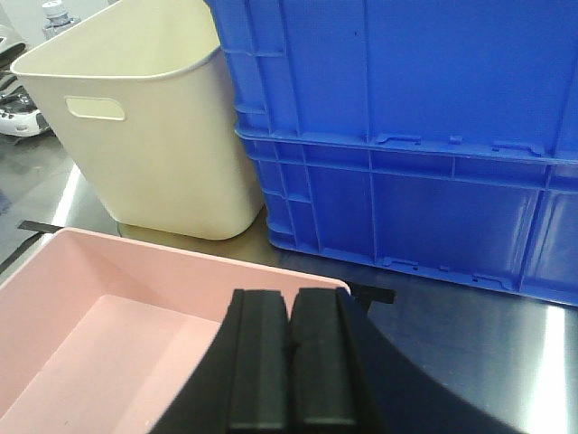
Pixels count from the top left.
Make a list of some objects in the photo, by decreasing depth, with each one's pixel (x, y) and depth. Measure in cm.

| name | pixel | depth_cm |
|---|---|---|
| white robotic device | [20, 117] | 82.5 |
| clear plastic bottle | [57, 14] | 69.3 |
| pink plastic bin | [99, 334] | 48.2 |
| beige plastic bin | [138, 93] | 42.0 |
| blue plastic crate | [499, 224] | 39.8 |
| blue plastic crate | [472, 77] | 32.0 |

